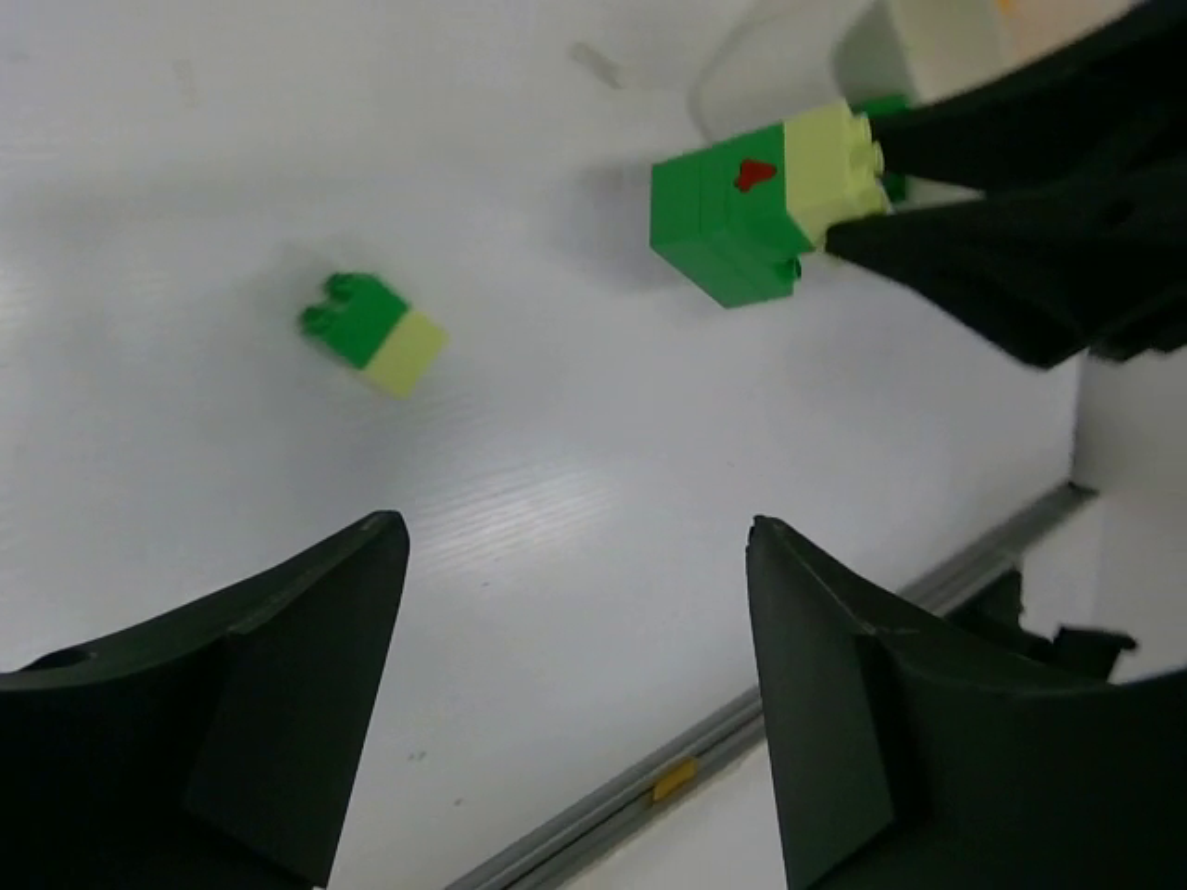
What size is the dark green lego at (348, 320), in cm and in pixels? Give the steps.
True span ~ 3.1 cm
Endpoints: (329, 347), (379, 278)
Span in pixels = sqrt((379 - 329)**2 + (347 - 278)**2) = 85 px
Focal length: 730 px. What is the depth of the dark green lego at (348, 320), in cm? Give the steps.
Depth = focal length * true span / span in pixels = 730 * 3.1 / 85 = 26.6 cm
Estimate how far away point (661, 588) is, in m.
0.424
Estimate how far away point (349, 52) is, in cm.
27.3
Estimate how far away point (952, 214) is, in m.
0.205
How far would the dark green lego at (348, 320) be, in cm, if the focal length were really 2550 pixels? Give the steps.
Depth = focal length * true span / span in pixels = 2550 * 3.1 / 85 = 93.0 cm
